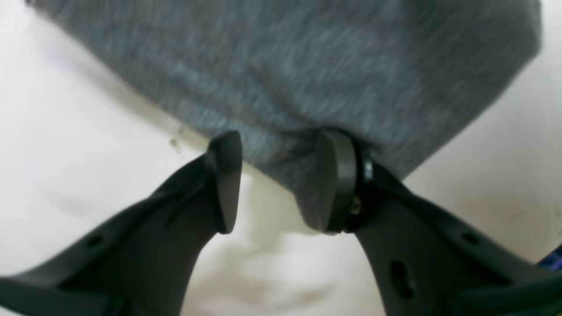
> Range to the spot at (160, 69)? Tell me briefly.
The spot at (160, 69) appears at a camera distance of 12.6 centimeters.
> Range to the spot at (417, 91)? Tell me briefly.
The spot at (417, 91) appears at a camera distance of 11.4 centimeters.
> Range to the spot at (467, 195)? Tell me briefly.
The spot at (467, 195) appears at a camera distance of 13.9 centimeters.
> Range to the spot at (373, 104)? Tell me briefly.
The spot at (373, 104) appears at a camera distance of 11.9 centimeters.
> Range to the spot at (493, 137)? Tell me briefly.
The spot at (493, 137) appears at a camera distance of 12.9 centimeters.
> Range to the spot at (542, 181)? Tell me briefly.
The spot at (542, 181) appears at a camera distance of 13.0 centimeters.
